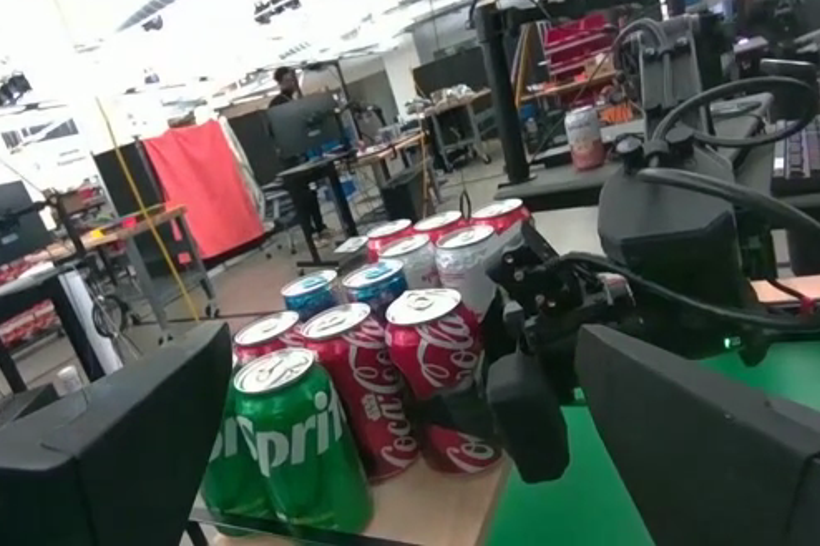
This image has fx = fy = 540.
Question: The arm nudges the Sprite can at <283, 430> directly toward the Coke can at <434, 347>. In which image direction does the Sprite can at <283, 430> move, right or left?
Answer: right

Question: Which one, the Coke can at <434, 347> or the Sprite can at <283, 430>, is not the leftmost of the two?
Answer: the Coke can

